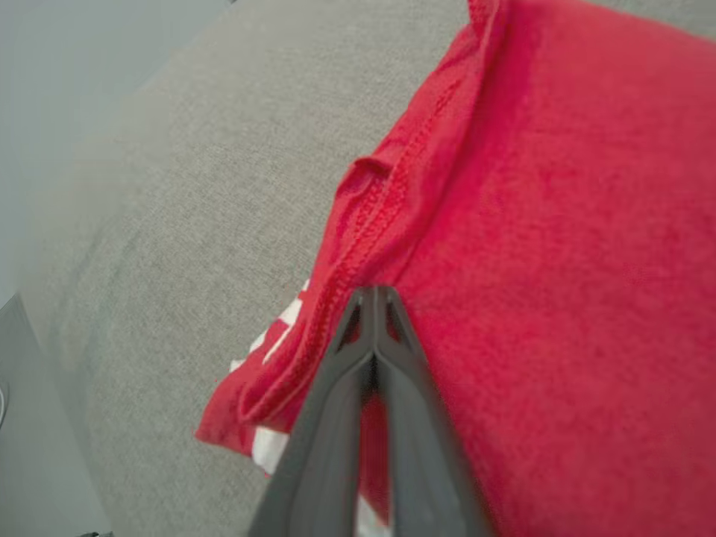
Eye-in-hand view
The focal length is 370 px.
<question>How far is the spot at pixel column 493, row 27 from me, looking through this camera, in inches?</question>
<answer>It's 4.1 in away.</answer>
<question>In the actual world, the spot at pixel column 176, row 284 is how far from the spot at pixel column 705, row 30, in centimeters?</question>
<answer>Around 26.9 cm.</answer>
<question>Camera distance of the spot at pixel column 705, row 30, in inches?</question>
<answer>Maybe 5.7 in.</answer>
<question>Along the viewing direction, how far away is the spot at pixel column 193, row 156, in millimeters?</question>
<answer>243 mm from the camera.</answer>
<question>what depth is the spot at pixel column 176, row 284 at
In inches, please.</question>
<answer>7.6 in from the camera.</answer>
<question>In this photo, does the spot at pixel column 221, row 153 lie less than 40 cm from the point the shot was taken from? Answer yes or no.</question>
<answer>yes</answer>
